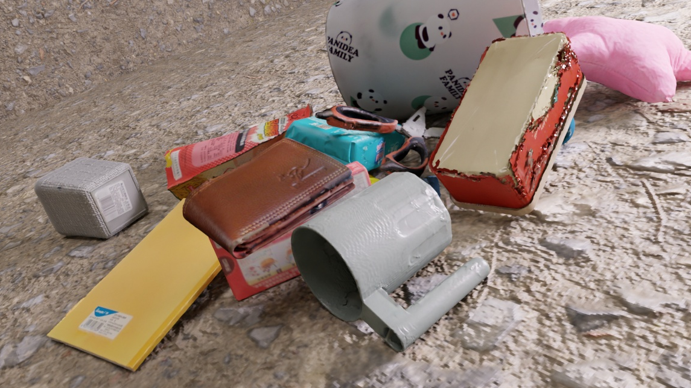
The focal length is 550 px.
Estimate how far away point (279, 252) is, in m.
0.49
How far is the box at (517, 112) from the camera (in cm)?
51.3
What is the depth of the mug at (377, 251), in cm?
43.0
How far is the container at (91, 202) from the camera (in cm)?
76.1
